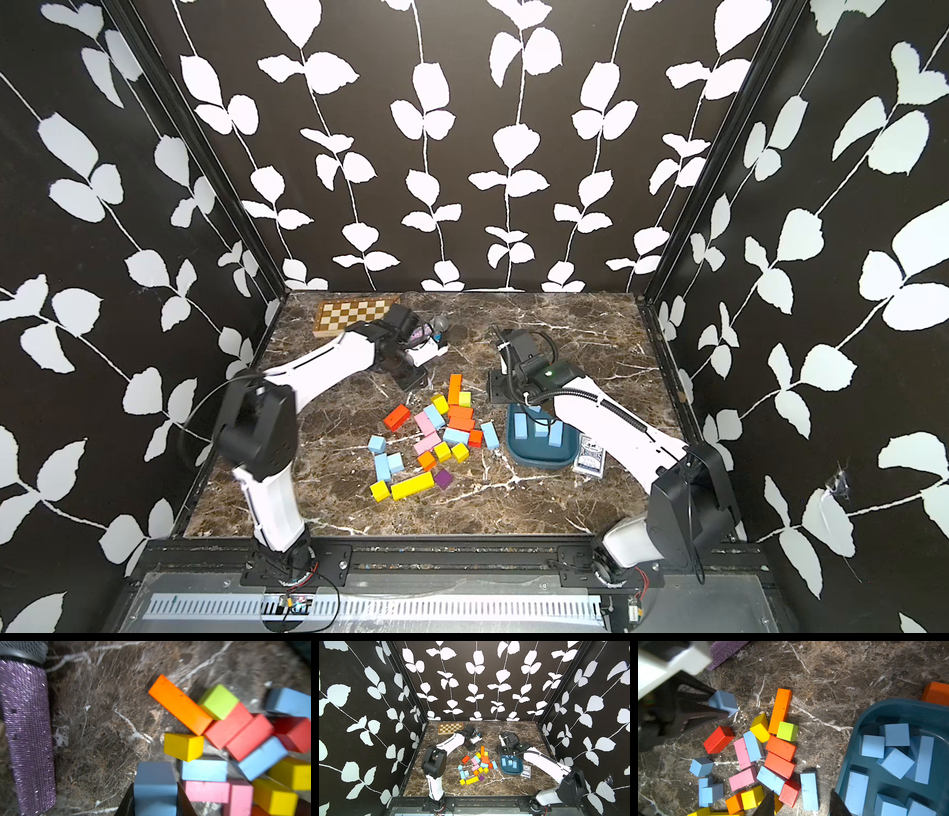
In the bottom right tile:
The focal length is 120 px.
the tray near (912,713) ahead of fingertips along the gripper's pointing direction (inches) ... 3.9
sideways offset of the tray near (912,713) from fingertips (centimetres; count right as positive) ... +15.2
